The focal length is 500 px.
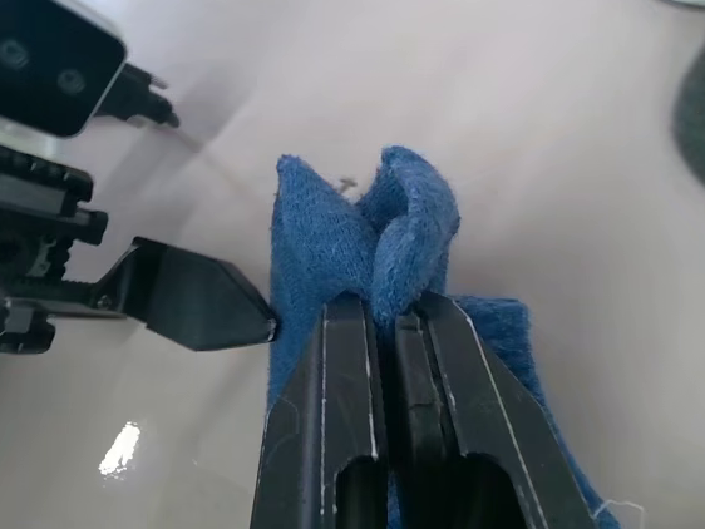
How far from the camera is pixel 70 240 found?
0.158m

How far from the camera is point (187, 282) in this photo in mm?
158

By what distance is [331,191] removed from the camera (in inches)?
4.31

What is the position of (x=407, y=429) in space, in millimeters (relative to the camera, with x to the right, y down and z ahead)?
(7, 21, 64)

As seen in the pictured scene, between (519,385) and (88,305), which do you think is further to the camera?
(88,305)

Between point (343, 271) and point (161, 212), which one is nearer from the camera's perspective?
point (343, 271)

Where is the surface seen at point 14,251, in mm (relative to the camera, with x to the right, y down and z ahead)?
(-101, -4, 143)

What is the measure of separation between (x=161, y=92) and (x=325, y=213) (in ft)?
0.623

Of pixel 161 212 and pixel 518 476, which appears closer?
pixel 518 476

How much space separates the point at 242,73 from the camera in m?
0.235

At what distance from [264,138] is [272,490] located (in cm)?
18.0

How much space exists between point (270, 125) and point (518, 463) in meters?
0.187

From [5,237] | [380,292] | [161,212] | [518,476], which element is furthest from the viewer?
[161,212]

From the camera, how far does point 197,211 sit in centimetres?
20.8

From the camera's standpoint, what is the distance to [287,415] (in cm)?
6.4

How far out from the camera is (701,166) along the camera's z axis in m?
0.152

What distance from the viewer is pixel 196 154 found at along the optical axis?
0.222 m

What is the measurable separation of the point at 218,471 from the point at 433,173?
11.8cm

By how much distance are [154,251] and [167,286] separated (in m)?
0.015

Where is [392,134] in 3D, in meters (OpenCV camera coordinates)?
(0.015, -0.051, 0.193)

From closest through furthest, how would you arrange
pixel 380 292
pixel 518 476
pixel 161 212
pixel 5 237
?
1. pixel 518 476
2. pixel 380 292
3. pixel 5 237
4. pixel 161 212

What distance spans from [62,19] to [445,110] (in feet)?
0.432

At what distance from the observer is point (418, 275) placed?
0.270 ft
